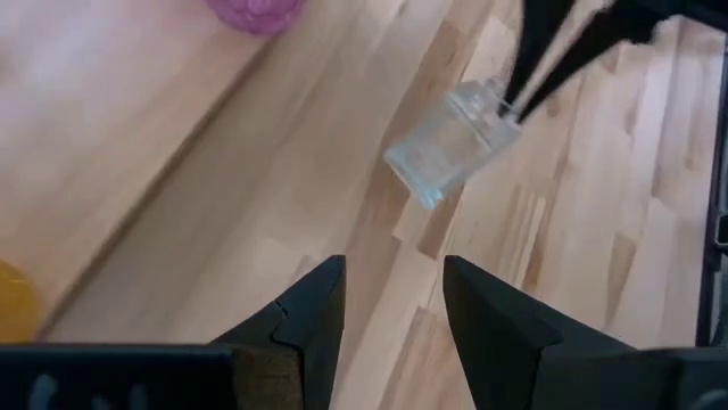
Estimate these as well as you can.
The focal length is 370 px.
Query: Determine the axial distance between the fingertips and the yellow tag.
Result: Roughly 0.05 meters.
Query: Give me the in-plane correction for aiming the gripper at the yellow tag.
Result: Shift it 0.17 meters left and 0.04 meters down.
